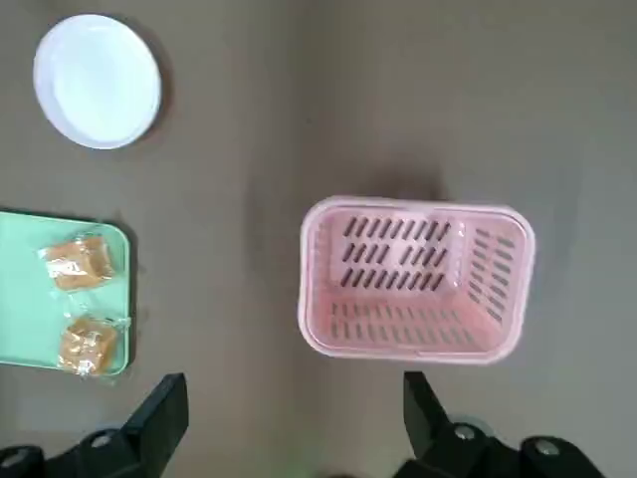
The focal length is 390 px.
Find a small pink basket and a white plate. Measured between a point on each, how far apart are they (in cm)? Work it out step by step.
Small pink basket: at (410, 281), depth ≈ 62.1 cm
White plate: at (96, 72), depth ≈ 56.6 cm
Difference across the image ≈ 57.2 cm
Depth difference = 62.1 − 56.6 = 5.5 cm
Straight-line distance = √(difference across the image² + depth difference²) = √(57.2² + 5.5²) = 57.5 cm
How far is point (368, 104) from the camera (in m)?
0.566
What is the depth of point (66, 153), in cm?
59.9
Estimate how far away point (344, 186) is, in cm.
59.3
